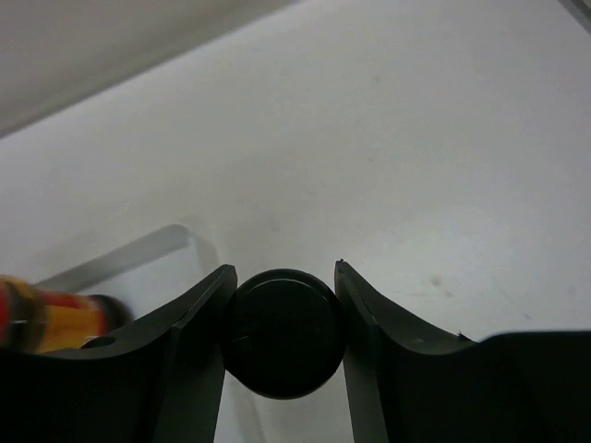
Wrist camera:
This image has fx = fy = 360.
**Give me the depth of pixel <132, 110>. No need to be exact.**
41 centimeters

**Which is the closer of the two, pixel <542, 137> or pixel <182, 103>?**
pixel <542, 137>

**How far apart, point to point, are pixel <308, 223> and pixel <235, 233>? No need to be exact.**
7 centimeters

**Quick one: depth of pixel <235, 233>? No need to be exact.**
33 centimeters

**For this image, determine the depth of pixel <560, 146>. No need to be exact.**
30 centimeters

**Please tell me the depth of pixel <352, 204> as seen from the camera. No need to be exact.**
32 centimeters

